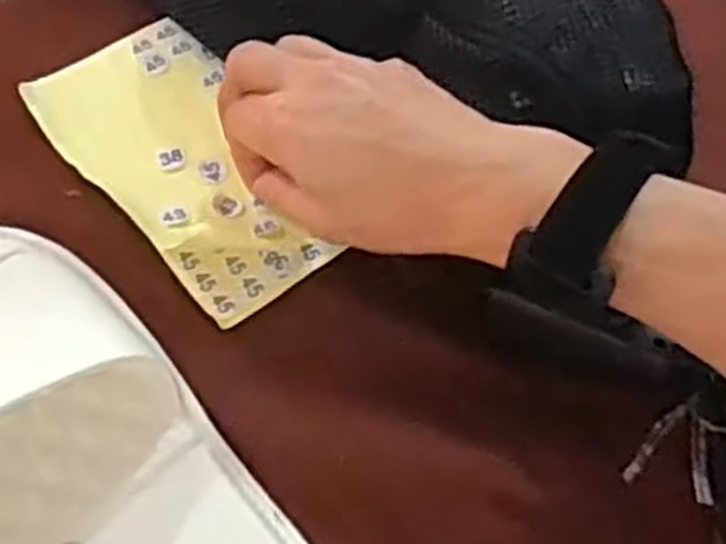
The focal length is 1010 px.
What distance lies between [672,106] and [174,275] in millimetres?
216

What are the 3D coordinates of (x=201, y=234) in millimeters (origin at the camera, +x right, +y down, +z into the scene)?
(-68, -17, 429)

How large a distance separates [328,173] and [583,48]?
128 millimetres

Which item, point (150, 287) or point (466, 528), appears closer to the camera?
point (466, 528)

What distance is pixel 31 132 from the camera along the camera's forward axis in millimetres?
462

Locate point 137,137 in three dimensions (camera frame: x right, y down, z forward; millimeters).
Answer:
(-104, -62, 460)

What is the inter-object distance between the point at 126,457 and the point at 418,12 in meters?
0.217

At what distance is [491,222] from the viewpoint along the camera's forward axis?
0.341 metres

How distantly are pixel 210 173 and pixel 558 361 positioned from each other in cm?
17.5

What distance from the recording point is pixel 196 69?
0.481 m

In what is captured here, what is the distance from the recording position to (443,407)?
0.381 m

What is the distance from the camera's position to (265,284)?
417mm

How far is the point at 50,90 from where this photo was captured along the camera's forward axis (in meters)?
0.472

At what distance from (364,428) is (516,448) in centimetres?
5.6

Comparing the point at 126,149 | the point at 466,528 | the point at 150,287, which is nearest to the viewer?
the point at 466,528

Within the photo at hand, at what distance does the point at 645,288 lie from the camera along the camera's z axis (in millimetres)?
319

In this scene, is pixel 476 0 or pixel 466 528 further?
pixel 476 0

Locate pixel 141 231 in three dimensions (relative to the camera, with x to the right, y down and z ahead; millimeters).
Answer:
(-94, -18, 427)

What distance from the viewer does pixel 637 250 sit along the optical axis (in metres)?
0.319

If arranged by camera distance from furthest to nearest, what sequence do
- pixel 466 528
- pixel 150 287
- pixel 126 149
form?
pixel 126 149 → pixel 150 287 → pixel 466 528

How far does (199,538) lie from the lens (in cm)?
35.6

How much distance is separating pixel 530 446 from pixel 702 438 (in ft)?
0.208
